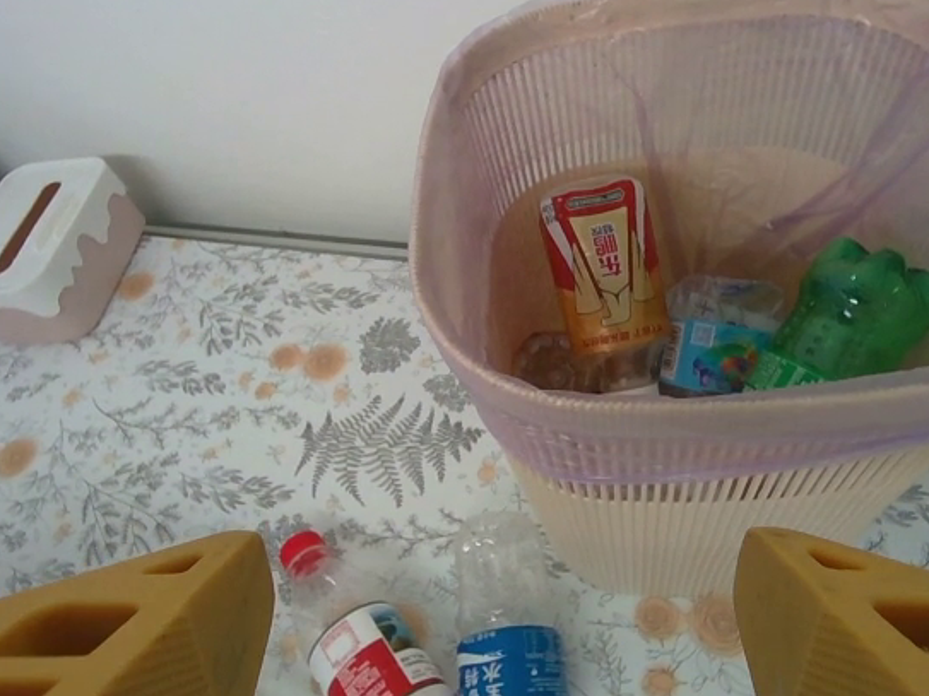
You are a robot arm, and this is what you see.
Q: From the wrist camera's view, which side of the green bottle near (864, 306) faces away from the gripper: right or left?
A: right
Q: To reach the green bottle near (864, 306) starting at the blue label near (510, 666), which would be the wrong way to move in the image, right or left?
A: left
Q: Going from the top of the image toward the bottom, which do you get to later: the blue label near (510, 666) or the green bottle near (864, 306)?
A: the blue label
